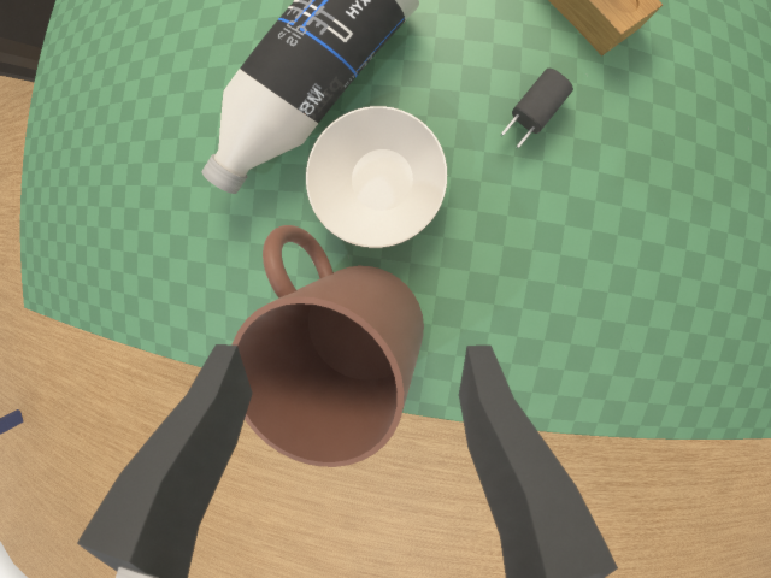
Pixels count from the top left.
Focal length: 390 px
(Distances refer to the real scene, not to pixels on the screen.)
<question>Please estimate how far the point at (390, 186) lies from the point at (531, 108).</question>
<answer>0.11 meters</answer>
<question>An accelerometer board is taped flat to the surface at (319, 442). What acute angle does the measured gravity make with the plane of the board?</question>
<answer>0 deg</answer>
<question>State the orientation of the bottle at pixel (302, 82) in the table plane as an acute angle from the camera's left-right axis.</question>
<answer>51 deg</answer>
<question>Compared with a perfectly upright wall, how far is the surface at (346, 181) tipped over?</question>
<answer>46 deg</answer>
